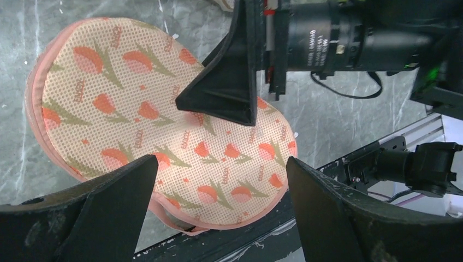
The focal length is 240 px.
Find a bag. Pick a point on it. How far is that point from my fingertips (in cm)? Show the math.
Where the fingertips would meet: pixel (221, 160), depth ≈ 14.9 cm
Bag: pixel (114, 69), depth ≈ 23.6 cm
Forward = object depth - fingertip depth = 23.6 - 14.9 = 8.7 cm
Right of the fingertips ≈ -11.1 cm
Down from the fingertips ≈ -8.1 cm
Distance = √(forward² + right² + down²) = √(8.7² + (-11.1)² + (-8.1)²) = 16.3 cm
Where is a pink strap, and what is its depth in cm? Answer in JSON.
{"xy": [155, 207], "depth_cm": 28.8}
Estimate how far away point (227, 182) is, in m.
0.310
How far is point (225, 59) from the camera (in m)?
0.182
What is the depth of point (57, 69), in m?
0.210
